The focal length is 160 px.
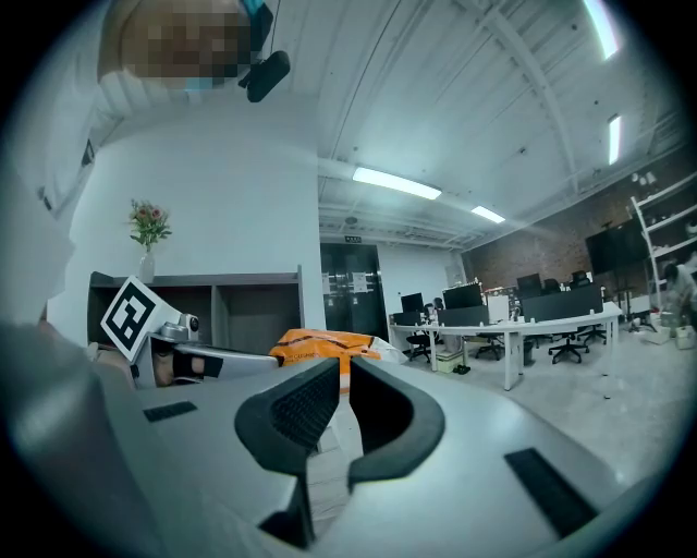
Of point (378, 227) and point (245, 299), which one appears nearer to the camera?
point (245, 299)

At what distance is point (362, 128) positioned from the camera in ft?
4.57

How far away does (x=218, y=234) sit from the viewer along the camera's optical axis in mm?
552

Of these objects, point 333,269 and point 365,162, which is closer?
point 365,162

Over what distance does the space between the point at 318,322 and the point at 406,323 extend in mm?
2981

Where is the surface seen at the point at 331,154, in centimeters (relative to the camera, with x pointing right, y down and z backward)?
(-19.9, -148.8, -170.2)

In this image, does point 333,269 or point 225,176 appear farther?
point 333,269

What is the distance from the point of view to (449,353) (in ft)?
7.75

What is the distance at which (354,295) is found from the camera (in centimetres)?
373.3

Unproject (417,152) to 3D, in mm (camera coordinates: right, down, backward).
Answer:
(886, -1609, -1708)

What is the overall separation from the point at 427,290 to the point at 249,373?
4.80 metres

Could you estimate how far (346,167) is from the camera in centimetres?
190.7

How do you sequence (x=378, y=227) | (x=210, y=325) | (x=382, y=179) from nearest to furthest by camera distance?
(x=210, y=325), (x=382, y=179), (x=378, y=227)

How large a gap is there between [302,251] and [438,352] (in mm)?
2954

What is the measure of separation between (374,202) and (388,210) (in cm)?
41.3

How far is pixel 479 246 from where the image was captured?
13.902ft

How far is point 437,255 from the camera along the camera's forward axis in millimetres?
4701

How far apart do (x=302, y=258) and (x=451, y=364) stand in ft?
9.55

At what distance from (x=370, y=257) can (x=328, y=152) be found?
2695 mm

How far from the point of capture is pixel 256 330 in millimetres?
515

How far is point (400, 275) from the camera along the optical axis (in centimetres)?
416.4

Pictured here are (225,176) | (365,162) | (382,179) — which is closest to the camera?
(225,176)

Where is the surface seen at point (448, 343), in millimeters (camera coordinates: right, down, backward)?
(1717, 1133, -2468)
